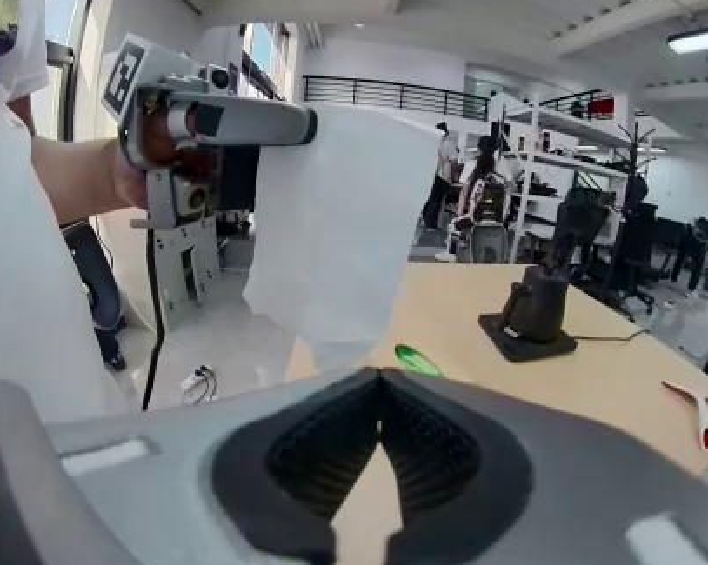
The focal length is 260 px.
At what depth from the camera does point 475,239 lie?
7.379 ft

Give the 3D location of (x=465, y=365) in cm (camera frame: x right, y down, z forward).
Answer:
(22.5, 17.9, 51.2)

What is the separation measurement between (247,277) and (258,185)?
2.628 meters

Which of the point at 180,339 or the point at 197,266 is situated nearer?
the point at 180,339

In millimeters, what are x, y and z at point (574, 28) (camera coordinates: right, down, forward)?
(2178, -2460, 1304)

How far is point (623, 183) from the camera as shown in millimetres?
2212

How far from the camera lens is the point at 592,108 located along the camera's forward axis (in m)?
3.973

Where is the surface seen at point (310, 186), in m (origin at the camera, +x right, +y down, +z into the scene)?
(-0.029, -0.060, 0.160)

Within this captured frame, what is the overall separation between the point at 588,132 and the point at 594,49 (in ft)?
3.360

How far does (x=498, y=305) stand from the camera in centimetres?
74.4

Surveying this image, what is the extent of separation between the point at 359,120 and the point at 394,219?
0.063m

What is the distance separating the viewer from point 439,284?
0.891 meters

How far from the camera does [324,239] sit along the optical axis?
6.54 inches

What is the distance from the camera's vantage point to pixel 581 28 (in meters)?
1.228

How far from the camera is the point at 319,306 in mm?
181

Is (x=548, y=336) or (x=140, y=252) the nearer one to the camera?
(x=548, y=336)

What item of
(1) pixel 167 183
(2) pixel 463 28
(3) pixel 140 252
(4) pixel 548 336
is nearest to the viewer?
(1) pixel 167 183

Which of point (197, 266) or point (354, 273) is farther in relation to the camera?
point (197, 266)

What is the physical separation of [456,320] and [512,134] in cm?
274.0

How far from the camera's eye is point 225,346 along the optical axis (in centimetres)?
167.2

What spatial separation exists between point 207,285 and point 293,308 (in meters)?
2.377

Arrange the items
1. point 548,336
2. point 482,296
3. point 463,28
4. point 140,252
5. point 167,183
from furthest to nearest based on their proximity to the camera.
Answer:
point 463,28 → point 140,252 → point 482,296 → point 548,336 → point 167,183

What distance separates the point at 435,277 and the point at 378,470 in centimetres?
72.8
